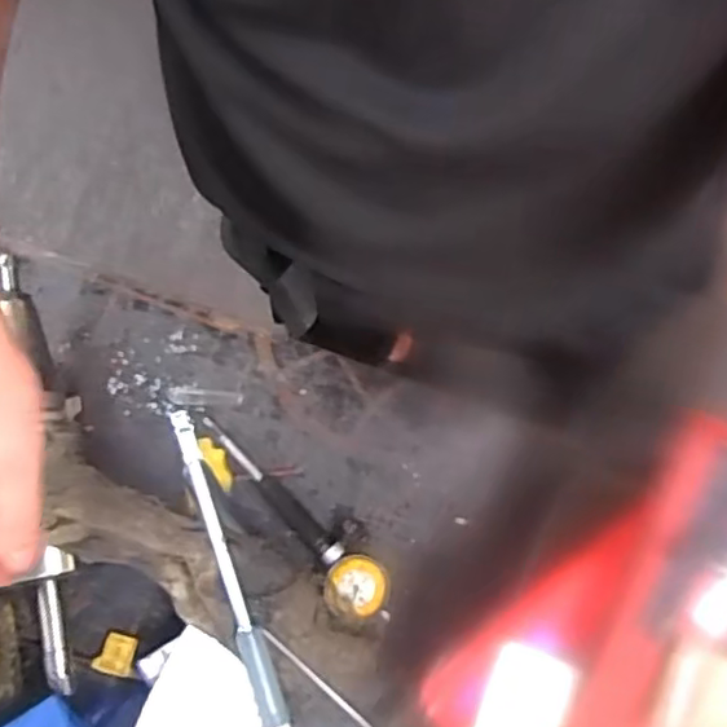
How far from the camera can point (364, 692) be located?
472 millimetres

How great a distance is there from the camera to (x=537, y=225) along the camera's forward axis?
1.089 ft

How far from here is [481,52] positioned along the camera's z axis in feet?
0.871

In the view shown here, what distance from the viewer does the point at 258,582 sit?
1.551 ft

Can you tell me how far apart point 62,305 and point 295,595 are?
0.849ft

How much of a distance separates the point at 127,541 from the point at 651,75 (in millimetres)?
387

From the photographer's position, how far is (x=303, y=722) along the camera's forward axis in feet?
1.535

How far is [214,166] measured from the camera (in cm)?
41.5

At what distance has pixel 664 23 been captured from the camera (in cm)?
24.9

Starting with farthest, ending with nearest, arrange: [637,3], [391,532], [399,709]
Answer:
[391,532] → [399,709] → [637,3]

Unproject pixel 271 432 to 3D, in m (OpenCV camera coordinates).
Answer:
(-0.061, 0.047, 0.532)

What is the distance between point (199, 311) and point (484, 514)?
0.791ft

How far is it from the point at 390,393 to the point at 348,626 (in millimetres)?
152

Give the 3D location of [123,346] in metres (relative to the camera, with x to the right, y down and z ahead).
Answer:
(-0.164, -0.012, 0.550)

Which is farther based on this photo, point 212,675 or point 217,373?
point 217,373

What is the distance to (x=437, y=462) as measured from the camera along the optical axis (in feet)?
1.699

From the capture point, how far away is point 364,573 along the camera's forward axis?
490mm

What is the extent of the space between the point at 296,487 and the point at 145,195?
3.173ft

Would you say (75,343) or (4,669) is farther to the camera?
(75,343)

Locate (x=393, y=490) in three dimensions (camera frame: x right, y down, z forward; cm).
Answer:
(2.1, 8.5, 51.7)

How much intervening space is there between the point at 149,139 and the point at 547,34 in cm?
120.3

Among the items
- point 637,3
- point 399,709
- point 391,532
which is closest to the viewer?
point 637,3

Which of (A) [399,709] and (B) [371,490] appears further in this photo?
(B) [371,490]
